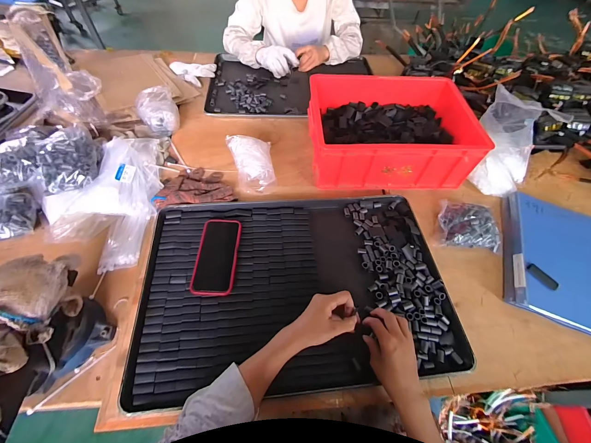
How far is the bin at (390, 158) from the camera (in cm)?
73.6
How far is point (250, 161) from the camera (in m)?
0.661
